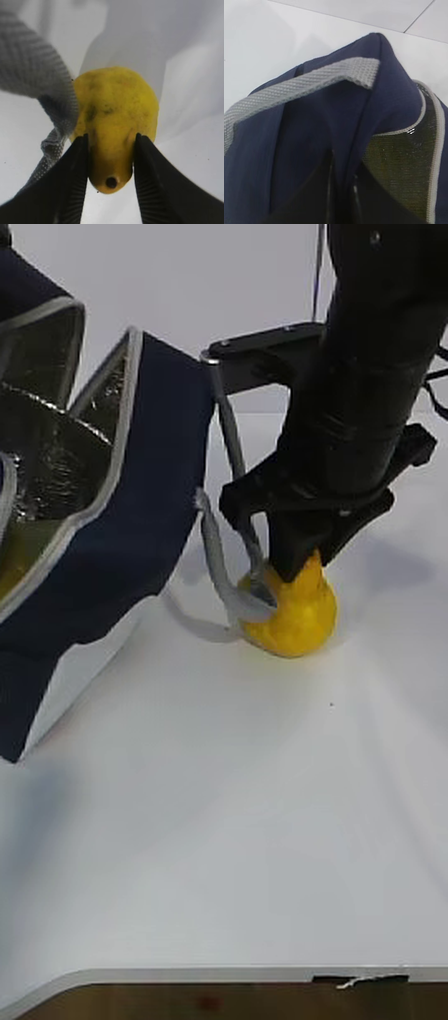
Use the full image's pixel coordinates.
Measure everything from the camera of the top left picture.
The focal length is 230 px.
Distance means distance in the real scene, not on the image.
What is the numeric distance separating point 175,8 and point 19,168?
190 mm

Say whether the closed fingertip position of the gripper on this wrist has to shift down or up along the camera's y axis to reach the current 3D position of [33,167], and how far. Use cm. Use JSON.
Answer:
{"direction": "down", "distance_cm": 2.9}

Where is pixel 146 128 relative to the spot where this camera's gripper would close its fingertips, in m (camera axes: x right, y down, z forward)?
(0.022, -0.011, 0.020)

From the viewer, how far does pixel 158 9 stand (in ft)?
0.587

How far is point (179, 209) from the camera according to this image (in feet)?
0.203

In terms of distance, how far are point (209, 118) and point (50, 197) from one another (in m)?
0.159

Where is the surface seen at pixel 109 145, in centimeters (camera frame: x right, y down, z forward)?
(-0.1, 1.6, 11.1)

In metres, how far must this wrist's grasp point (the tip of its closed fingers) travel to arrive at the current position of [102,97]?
0.029

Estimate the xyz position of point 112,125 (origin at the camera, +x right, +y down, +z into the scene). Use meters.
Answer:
(0.000, 0.007, 0.116)

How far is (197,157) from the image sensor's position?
0.198 m

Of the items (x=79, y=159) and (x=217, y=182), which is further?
(x=217, y=182)

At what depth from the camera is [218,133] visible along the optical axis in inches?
7.61

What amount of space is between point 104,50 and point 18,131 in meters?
0.103

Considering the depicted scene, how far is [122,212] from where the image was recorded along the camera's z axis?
212 millimetres

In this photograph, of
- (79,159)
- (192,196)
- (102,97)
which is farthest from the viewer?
(102,97)

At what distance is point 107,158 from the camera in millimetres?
109

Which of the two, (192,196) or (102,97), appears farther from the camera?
(102,97)

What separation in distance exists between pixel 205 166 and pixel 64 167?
151 millimetres

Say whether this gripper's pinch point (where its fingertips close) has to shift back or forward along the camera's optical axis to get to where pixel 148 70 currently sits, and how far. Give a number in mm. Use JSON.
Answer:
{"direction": "forward", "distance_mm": 66}

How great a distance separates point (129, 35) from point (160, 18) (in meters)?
0.027

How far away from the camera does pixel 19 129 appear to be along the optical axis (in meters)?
0.203

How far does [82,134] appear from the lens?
0.424ft

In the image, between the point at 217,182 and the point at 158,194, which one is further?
the point at 217,182

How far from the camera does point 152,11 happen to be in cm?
18.0

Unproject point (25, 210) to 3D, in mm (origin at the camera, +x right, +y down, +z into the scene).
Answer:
(-23, 26, 62)

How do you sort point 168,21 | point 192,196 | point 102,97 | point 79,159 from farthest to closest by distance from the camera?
point 168,21 > point 102,97 > point 79,159 > point 192,196
